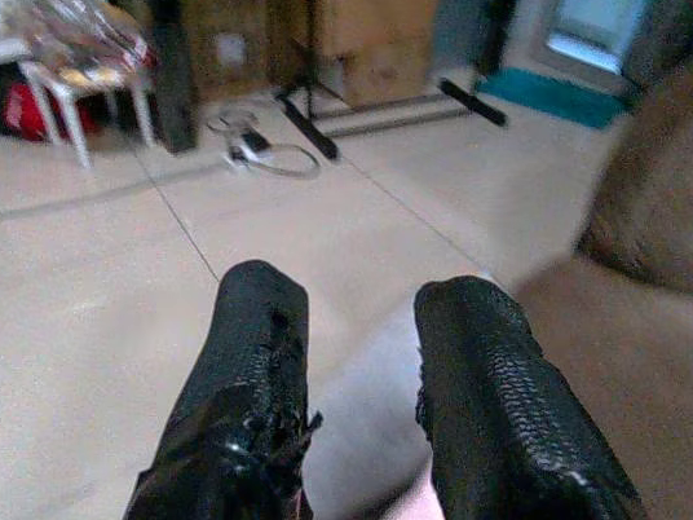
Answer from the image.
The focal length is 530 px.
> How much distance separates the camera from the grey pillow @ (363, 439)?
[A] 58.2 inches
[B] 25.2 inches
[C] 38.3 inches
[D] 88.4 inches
[B] 25.2 inches
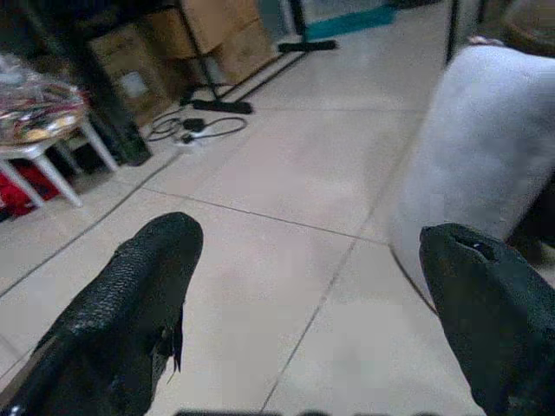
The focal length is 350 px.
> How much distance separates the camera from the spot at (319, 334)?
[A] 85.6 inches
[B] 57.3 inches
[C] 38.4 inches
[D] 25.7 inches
[D] 25.7 inches
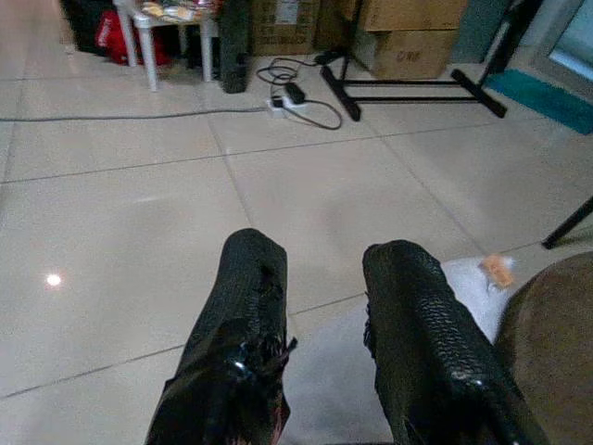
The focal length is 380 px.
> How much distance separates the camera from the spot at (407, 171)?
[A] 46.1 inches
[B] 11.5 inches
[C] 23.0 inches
[A] 46.1 inches
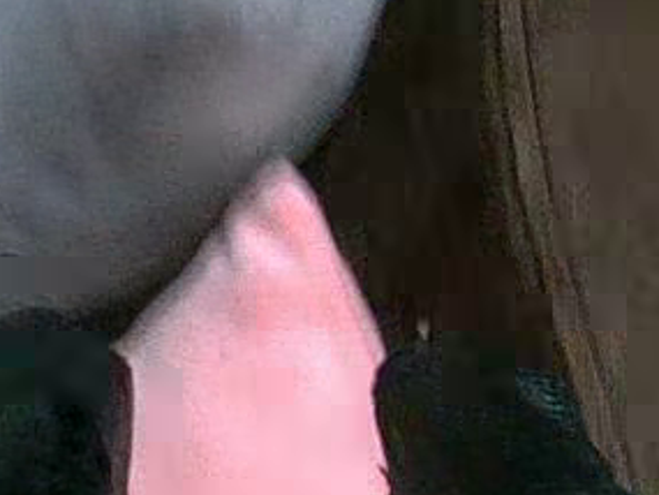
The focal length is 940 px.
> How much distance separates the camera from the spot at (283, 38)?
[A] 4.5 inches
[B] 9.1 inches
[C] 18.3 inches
[B] 9.1 inches
